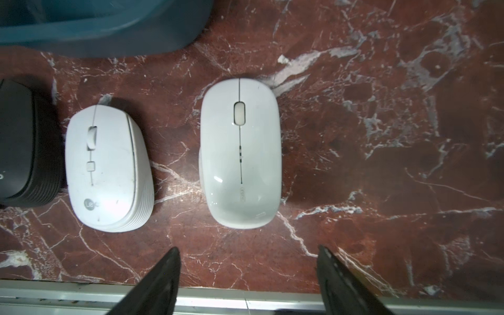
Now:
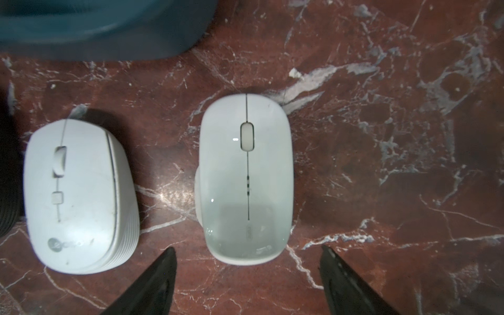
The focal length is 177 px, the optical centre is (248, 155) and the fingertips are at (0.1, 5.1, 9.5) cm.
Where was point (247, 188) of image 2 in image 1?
[240, 156]
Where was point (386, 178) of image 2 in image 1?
[371, 152]
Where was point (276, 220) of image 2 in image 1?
[266, 187]
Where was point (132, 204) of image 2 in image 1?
[148, 176]
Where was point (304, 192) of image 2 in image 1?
[295, 166]
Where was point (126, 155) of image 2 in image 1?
[143, 135]
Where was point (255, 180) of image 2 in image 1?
[246, 150]
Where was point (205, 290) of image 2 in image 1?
[210, 254]
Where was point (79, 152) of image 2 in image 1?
[107, 131]
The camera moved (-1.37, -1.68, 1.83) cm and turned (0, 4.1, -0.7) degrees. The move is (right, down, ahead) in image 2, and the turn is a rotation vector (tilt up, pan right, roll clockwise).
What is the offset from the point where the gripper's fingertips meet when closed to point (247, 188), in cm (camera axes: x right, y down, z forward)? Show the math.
Match in image 1: (240, 156)
Lens distortion: small
Corrected for the turn = (240, 156) rotated by (0, -4.1, 0.7) degrees = (227, 156)
Shift in y = 156 - 188 = -32 px
Pixels from centre = 156 - 155 = 1 px
Depth = (focal length * move down - pixels from centre * move ahead) / shift = (177 * (-1.68) - 1 * 1.83) / (-32) = (-297.36 - 1.83) / (-32) = -299.19 / (-32) = 9.3 cm
Right of the camera ~ 0.0 cm
Down from the camera ~ 1.6 cm
From the fingertips = (right, down, depth) - fingertips = (0.0, 1.6, 9.3) - (0.1, 5.1, 9.5) = (-0.1, -3.5, -0.2) cm
Is that point where the fingertips would close? no
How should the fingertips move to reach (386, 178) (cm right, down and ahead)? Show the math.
Match in image 1: (371, 152)
Lens distortion: small
Corrected for the turn = (371, 152) rotated by (0, -4.1, 0.7) degrees = (353, 153)
Shift in x = 353 - 386 = -33 px
Pixels from centre = 353 - 248 = 105 px
Depth = (focal length * move right - pixels from centre * move ahead) / shift = (177 * (-1.37) - 105 * 1.83) / (-33) = (-242.49 - 192.15) / (-33) = -434.64 / (-33) = 13.2 cm
Right of the camera ~ 10.3 cm
Down from the camera ~ 1.5 cm
From the fingertips = (right, down, depth) - fingertips = (10.3, 1.5, 13.2) - (0.1, 5.1, 9.5) = (10.2, -3.6, 3.7) cm
Is that point where the fingertips would close? no
